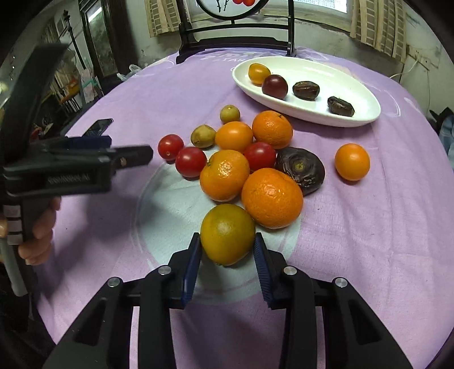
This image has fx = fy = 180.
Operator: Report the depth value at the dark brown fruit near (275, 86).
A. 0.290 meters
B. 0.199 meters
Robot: B
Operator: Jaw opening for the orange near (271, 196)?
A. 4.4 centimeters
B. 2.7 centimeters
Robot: A
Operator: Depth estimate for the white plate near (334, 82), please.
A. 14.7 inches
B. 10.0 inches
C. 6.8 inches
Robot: B
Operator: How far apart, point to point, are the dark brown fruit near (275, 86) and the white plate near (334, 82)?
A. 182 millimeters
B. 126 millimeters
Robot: A
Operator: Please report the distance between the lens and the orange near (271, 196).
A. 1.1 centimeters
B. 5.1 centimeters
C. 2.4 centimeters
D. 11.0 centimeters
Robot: D
